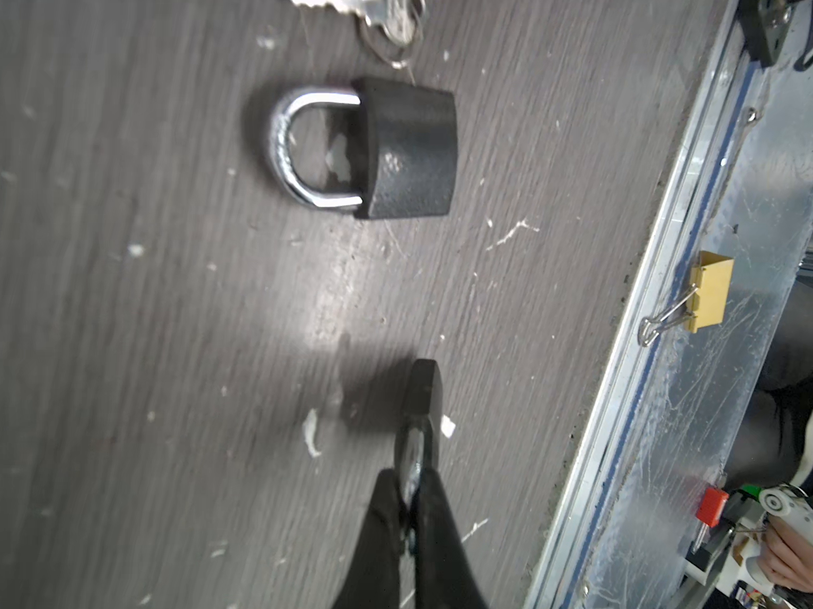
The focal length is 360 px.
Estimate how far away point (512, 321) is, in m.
0.155
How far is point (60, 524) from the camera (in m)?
0.076
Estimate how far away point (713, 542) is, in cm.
58.1
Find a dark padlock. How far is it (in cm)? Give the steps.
Pixel: (408, 121)
Edge pixels: (267, 148), (457, 148)
Size in the image = 457 - 267 = 190 px
Physical size ≈ 5.0 cm
Distance from the camera = focal length · physical size / size in the image = 360 · 5.0 / 190 = 9.5 cm
